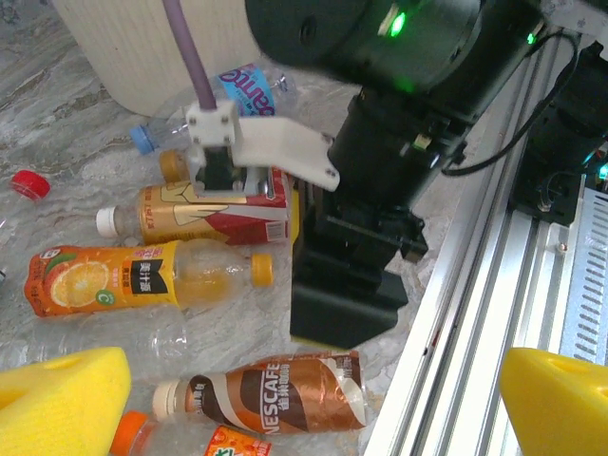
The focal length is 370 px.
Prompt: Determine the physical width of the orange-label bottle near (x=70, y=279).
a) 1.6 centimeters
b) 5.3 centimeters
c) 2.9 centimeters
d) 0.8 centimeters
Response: b)

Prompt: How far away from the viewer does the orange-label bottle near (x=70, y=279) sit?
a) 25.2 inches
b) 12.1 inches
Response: b)

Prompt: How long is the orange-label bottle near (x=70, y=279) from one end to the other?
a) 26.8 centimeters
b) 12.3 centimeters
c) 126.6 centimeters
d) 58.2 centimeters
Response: b)

